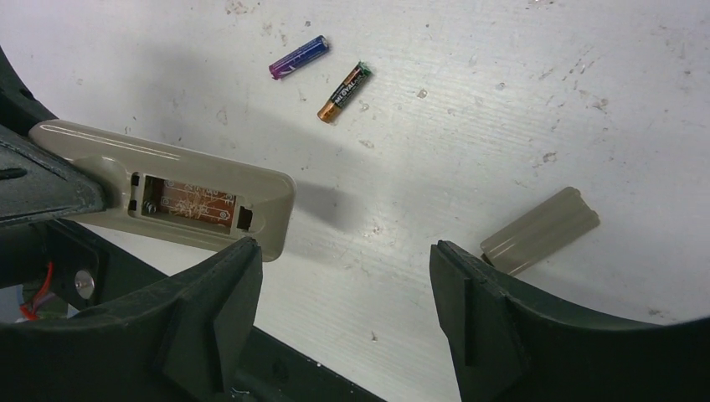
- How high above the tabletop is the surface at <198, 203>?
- 80 mm.
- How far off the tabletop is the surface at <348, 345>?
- 0 mm.
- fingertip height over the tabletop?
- 82 mm.
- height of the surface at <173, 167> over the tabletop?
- 91 mm.
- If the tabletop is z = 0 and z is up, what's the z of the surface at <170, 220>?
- 89 mm.
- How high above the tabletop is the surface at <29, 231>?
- 27 mm.
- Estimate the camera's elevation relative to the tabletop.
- 216 mm.
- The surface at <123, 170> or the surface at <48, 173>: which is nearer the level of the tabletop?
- The surface at <123, 170>.
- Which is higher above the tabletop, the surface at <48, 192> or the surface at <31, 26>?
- The surface at <48, 192>.
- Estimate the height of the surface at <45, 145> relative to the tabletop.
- 118 mm.
